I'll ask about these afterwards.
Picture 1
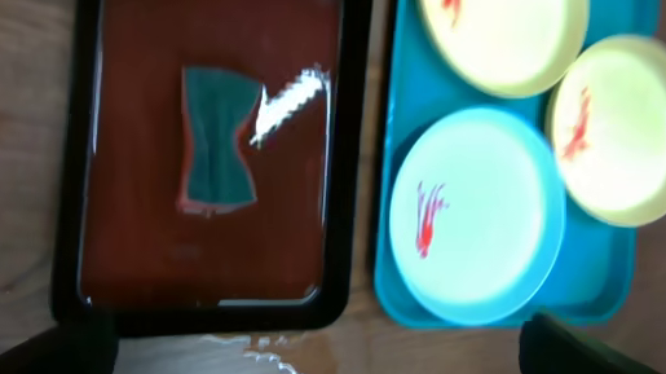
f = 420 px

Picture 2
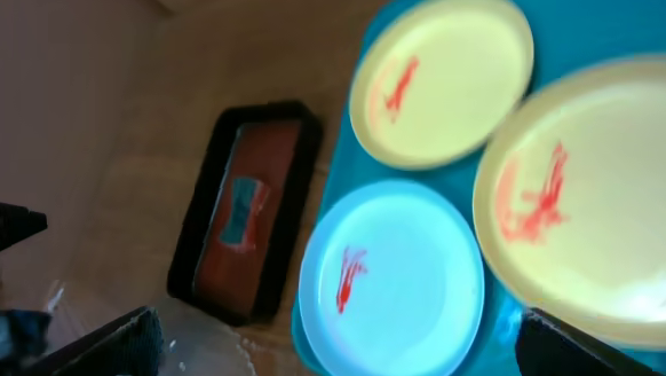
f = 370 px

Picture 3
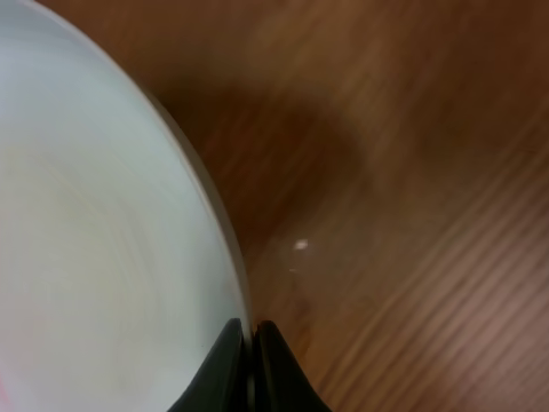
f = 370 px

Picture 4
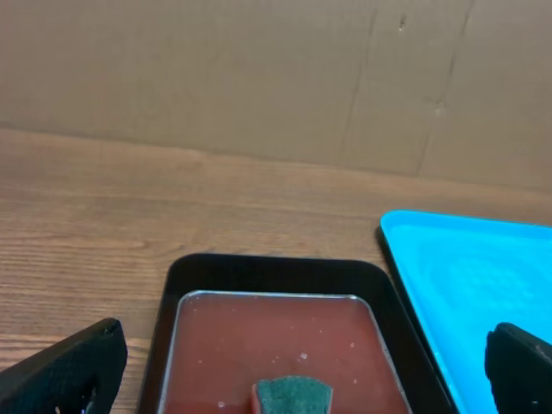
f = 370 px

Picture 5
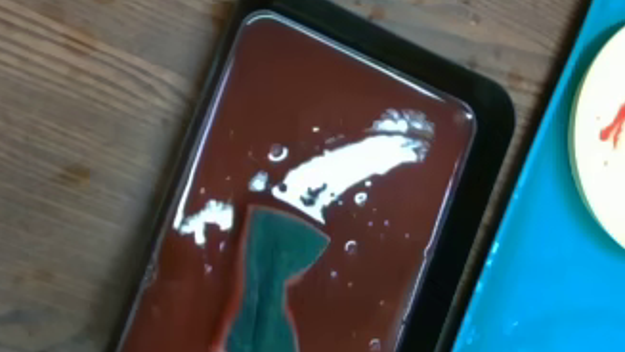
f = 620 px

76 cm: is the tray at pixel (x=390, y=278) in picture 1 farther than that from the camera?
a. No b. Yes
a
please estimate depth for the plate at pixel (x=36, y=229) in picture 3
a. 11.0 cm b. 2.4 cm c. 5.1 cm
a
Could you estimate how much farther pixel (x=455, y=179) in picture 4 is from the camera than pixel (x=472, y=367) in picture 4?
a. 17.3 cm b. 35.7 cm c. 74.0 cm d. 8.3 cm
b
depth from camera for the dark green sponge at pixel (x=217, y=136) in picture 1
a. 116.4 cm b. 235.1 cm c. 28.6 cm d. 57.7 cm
c
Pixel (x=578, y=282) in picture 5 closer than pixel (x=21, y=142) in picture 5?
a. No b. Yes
a
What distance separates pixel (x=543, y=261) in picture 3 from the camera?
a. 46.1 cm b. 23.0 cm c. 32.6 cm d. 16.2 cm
b
